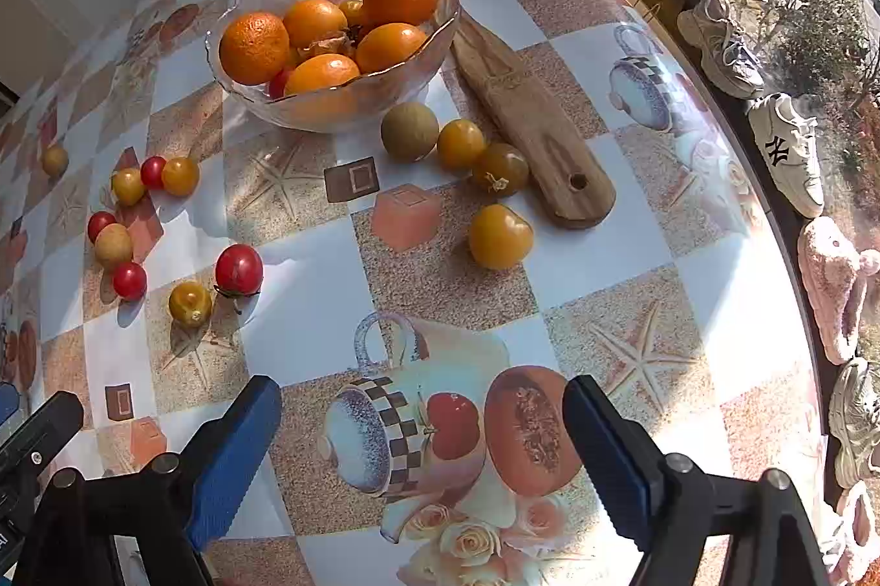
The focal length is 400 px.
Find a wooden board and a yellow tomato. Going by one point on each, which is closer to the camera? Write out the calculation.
Wooden board: at (527, 105), depth ≈ 16.7 cm
Yellow tomato: at (500, 236), depth ≈ 14.2 cm
Comparison: 14.2 < 16.7
Closer to the camera: yellow tomato
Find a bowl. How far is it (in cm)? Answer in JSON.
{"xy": [387, 88], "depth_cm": 14.6}
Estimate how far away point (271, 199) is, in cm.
18.2
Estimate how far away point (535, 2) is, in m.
0.19
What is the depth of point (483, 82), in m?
0.17
